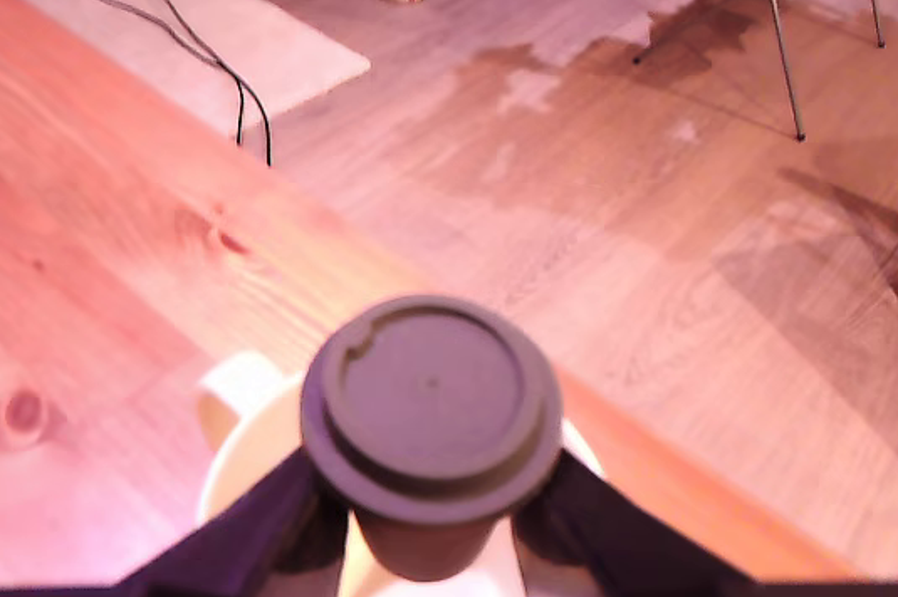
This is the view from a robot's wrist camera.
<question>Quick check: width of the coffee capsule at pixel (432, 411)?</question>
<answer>Probably around 3.5 centimetres.</answer>
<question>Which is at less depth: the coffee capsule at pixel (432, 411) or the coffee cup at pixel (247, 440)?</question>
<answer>The coffee capsule is nearer.</answer>
